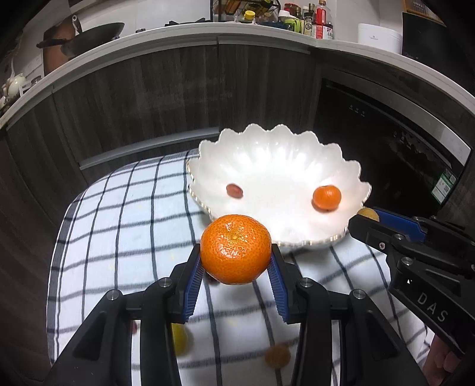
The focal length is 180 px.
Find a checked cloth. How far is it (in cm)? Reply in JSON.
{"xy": [119, 232], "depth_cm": 24.9}
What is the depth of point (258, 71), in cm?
51.4
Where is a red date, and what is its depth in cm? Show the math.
Pixel: (234, 190)
Edges: (226, 187), (243, 195)
Size in pixels = sqrt((243 - 226)**2 + (195 - 187)**2) = 19 px
True size ~ 3.0 cm
Depth = focal length * true size / size in pixels = 180 * 3.0 / 19 = 28.4 cm
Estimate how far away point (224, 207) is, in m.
0.27
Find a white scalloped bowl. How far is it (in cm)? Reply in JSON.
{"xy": [267, 142], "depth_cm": 36.6}
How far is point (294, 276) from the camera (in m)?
0.09
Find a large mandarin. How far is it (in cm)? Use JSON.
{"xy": [236, 249], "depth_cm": 9.4}
